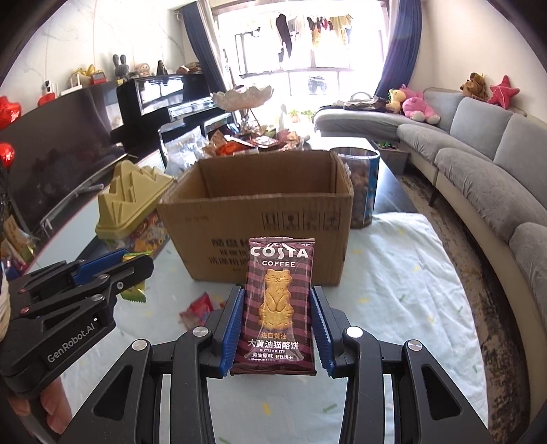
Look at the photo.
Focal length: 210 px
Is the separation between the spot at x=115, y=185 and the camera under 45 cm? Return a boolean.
true
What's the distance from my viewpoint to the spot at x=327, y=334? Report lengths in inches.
3.0 in
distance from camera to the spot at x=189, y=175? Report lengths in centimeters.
30.5 cm
